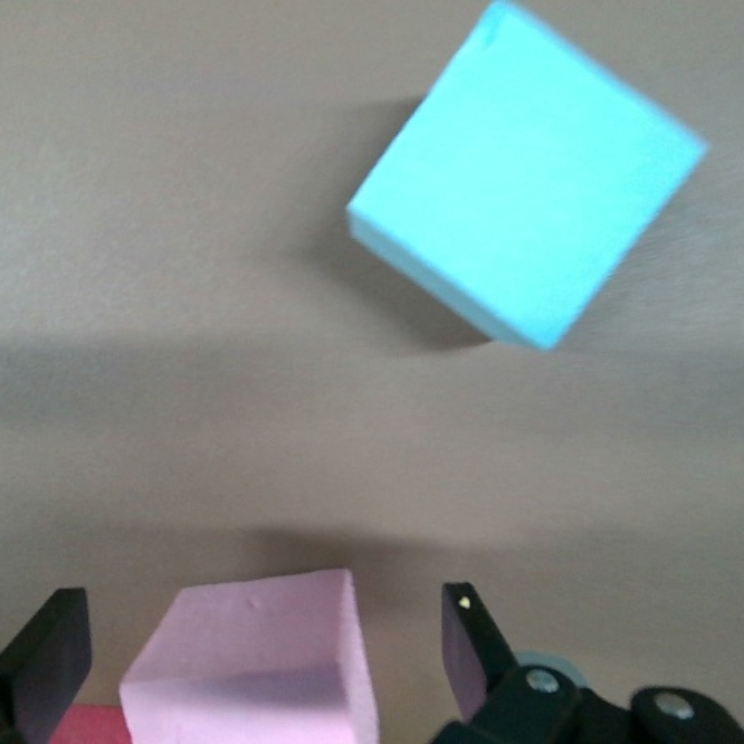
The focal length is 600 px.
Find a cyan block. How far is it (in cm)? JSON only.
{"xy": [532, 166], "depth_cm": 14.1}
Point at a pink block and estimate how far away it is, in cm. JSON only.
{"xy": [250, 662], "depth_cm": 15.6}
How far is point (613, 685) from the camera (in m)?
0.211
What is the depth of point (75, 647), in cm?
13.9
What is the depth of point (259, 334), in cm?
21.0
